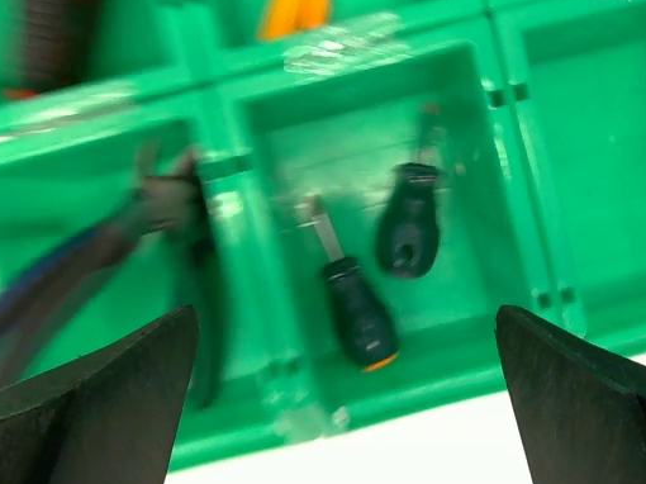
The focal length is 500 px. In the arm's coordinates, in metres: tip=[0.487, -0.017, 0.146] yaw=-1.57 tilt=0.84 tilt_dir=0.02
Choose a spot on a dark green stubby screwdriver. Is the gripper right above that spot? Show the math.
Dark green stubby screwdriver: at (362, 322)
Spot straight below the gripper: (351, 283)
Error right in the image ≈ 0.007 m
Error up in the image ≈ -0.021 m
Image right, in the arm's axes = (cos(yaw), sin(yaw)) = (cos(-1.57), sin(-1.57)) = (0.001, -1.000)
Image up, in the arm's axes = (-sin(yaw), cos(yaw)) = (1.000, 0.001)
Move = error right · image right + error up · image up = 0.007 · (0.001, -1.000) + (-0.021) · (1.000, 0.001) = (-0.021, -0.007) m
Goal = tip + move = (0.487, -0.017) + (-0.021, -0.007) = (0.466, -0.024) m
Distance to move = √((-0.021)² + (-0.007)²) = 0.022 m
Lined up (within 0.02 m)? 0.022 ≥ 0.02, so no
